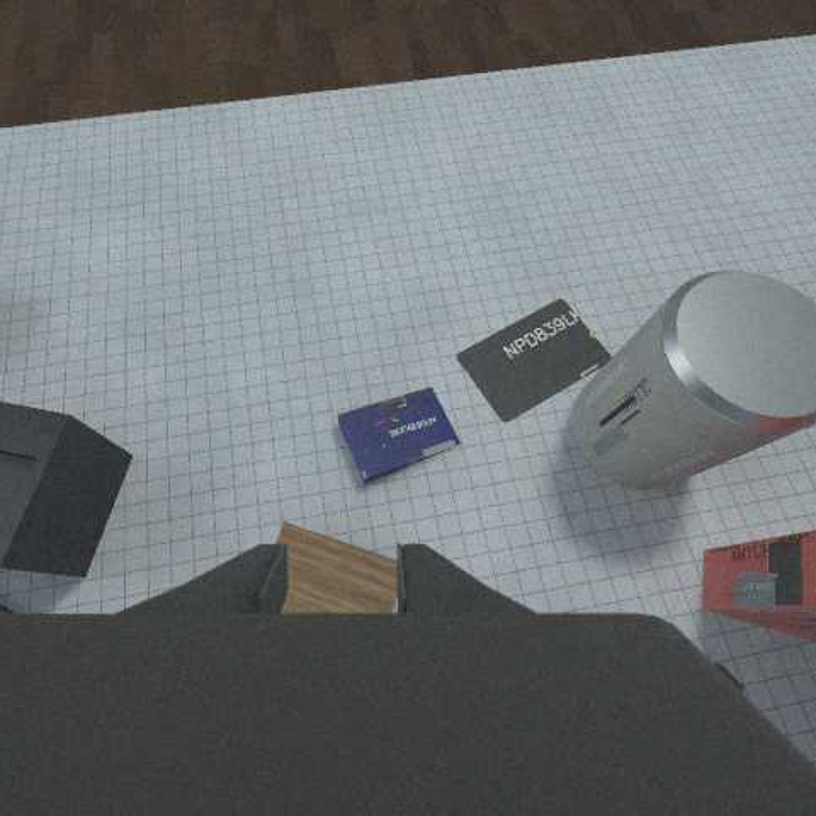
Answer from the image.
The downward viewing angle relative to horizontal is 68°.
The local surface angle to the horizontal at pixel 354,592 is 0°.
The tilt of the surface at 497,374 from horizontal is 0°.
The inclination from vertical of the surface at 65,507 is 0°.
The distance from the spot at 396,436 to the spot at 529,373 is 10 centimeters.
